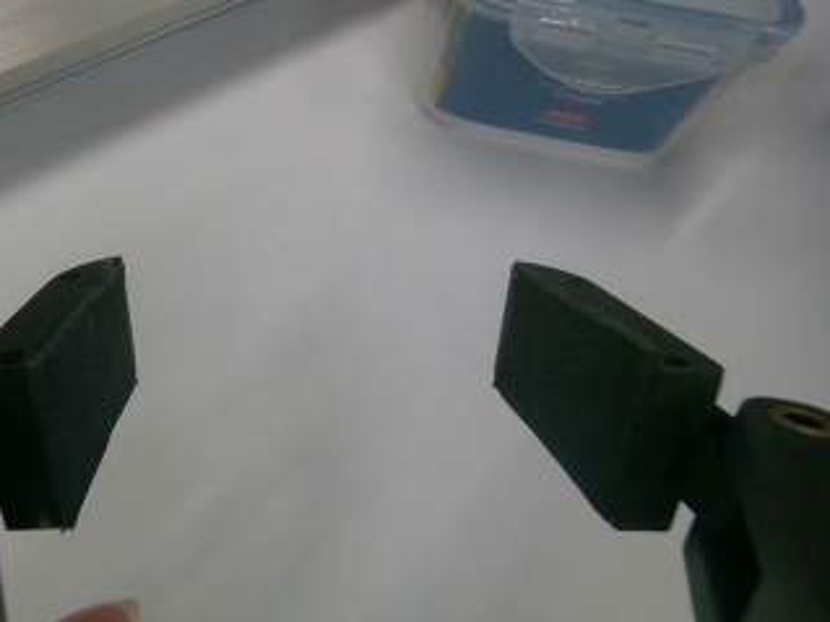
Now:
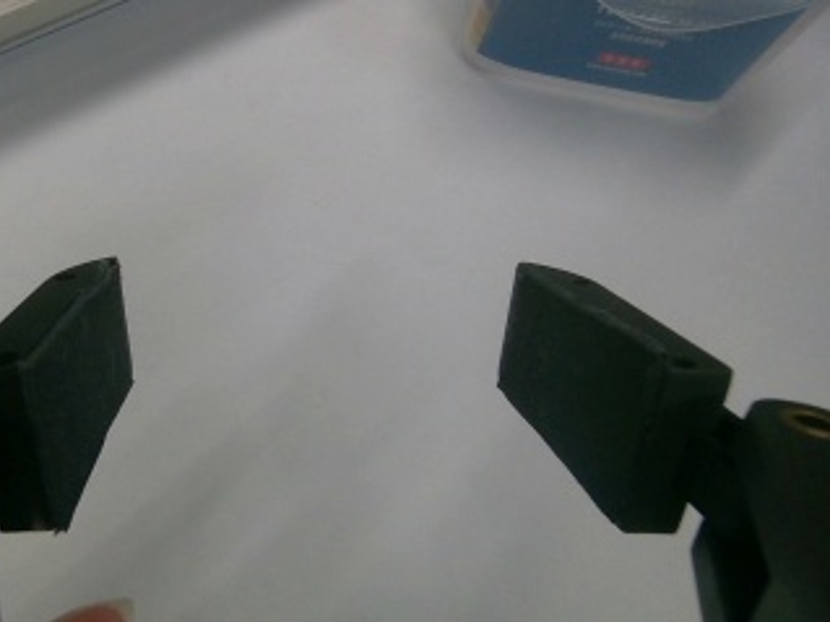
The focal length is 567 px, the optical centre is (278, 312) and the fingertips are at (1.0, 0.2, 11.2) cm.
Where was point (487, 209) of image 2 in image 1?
[448, 246]
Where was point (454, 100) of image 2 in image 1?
[415, 150]
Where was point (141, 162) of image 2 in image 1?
[126, 206]
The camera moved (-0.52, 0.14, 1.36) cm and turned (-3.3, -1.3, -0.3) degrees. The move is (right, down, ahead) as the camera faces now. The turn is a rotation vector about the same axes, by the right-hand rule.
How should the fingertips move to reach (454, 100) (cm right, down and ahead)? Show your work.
In image 1: (415, 150)
Lens distortion: small
With the camera's turn undone = (415, 150) rotated by (3.3, 1.3, 0.3) degrees = (432, 114)
Disparity in x = 432 - 454 = -22 px
Pixels from centre = 432 - 278 = 154 px
Depth = (focal length × move right - pixels from centre × move ahead) / disparity = (567 × (-0.52) - 154 × 1.36) / (-22) = (-294.84 - 209.44) / (-22) = -504.28 / (-22) = 22.9 cm
Right of the camera = (x - centre x) × depth / focal length = (454 - 278) × 22.9 / 567 = 7.1 cm
Down from the camera = (y - centre y) × depth / focal length = (100 - 312) × 22.9 / 567 = -8.6 cm
From the fingertips = (right, down, depth) - fingertips = (7.1, -8.6, 22.9) - (1.0, 0.2, 11.2) = (6.1, -8.8, 11.7) cm
Would the fingertips close on that exact spot? no
